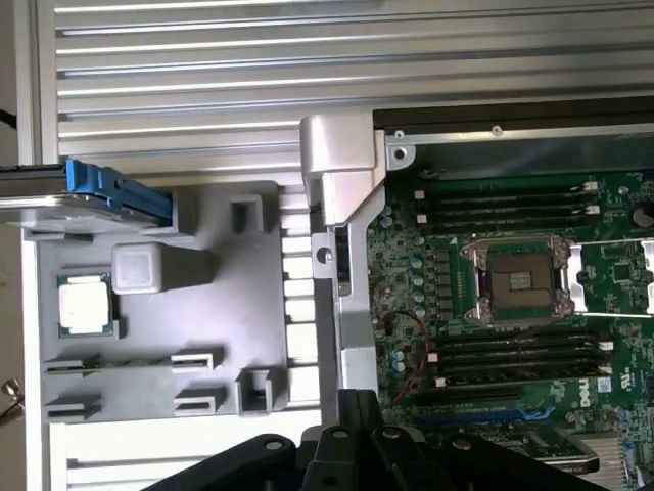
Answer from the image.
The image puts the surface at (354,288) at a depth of 21 cm.
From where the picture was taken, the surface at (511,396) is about 34 cm away.
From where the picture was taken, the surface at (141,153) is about 37 cm away.
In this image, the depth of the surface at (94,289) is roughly 35 cm.
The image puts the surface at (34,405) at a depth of 36 cm.
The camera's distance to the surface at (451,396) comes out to 34 cm.
